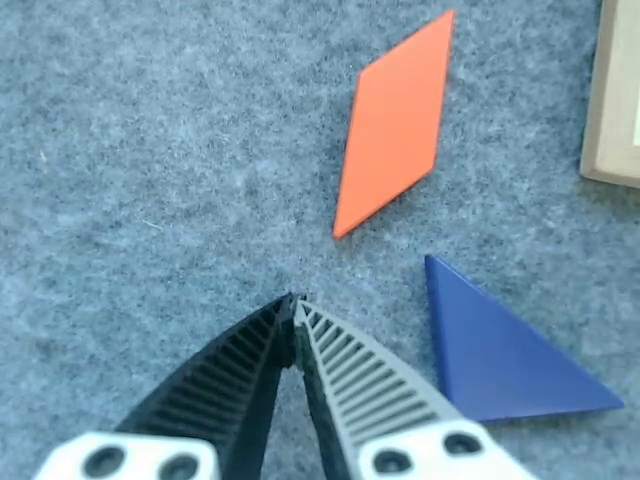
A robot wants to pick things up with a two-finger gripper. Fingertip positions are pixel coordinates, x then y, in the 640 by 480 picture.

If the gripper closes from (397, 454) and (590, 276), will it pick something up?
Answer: Yes

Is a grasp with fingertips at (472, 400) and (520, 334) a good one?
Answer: No

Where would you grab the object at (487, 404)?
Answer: [[433, 437], [545, 292]]

